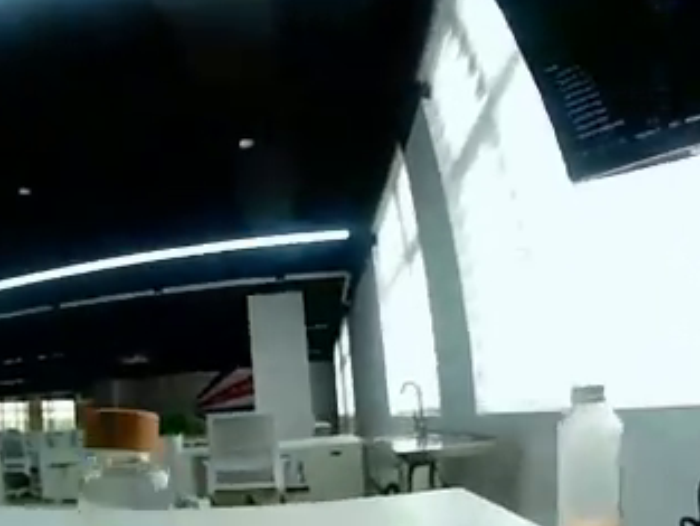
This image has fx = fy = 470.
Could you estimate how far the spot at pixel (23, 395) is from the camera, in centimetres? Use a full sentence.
The depth of the spot at pixel (23, 395) is 415.3 cm.

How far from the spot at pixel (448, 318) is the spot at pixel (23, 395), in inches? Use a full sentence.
Taking depth into account, the spot at pixel (23, 395) and the spot at pixel (448, 318) are 178.2 in apart.

